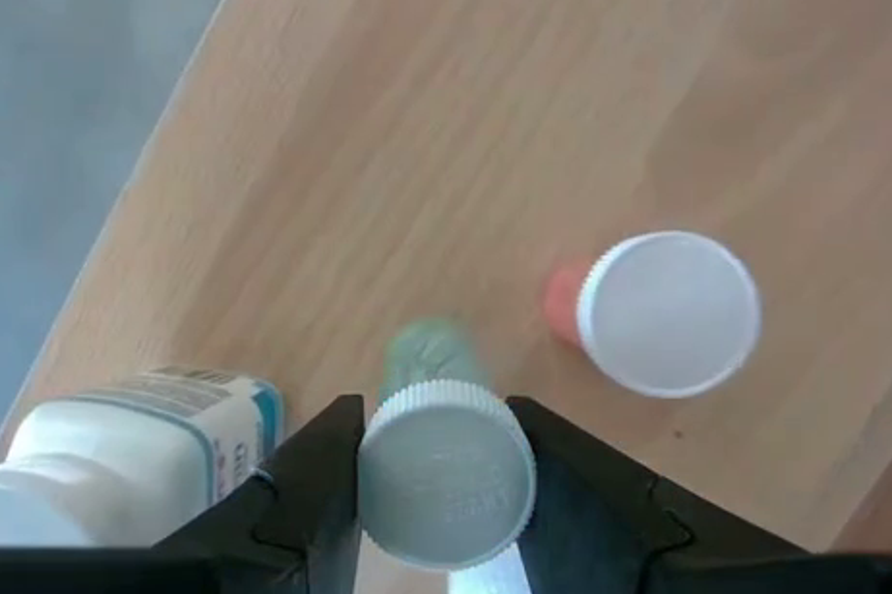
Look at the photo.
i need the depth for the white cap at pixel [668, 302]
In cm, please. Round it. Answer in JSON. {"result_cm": 10}
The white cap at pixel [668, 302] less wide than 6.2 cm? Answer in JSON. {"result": true}
